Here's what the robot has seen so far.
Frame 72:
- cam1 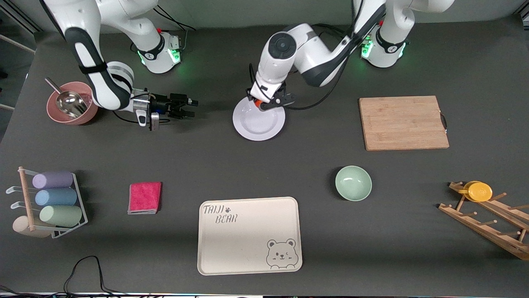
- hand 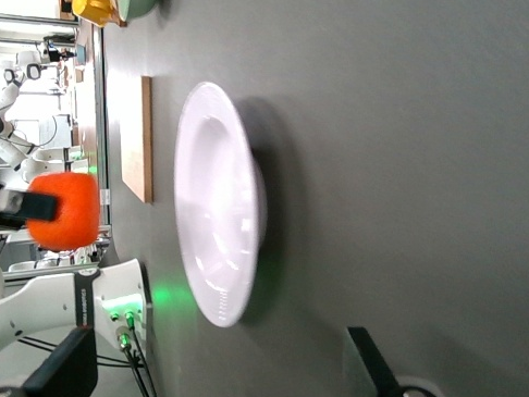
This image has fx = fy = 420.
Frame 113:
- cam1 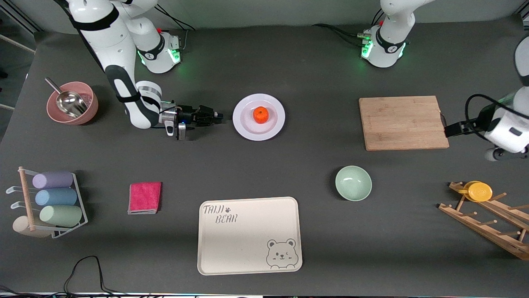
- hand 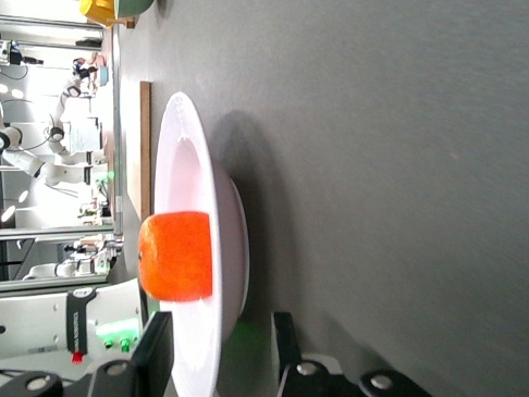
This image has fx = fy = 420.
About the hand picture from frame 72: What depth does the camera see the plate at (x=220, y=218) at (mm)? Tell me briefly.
Roughly 419 millimeters from the viewpoint.

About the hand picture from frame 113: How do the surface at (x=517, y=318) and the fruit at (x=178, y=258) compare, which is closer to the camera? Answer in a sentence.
It's the surface at (x=517, y=318).

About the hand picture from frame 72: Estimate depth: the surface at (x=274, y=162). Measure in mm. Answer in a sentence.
The depth is 334 millimeters.

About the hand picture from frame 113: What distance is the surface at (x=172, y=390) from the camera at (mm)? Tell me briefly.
Looks like 527 millimeters.

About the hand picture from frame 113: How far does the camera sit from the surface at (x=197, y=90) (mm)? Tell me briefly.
376 millimeters, roughly.

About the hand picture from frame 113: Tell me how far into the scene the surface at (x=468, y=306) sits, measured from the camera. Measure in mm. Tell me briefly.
Approximately 113 millimeters.

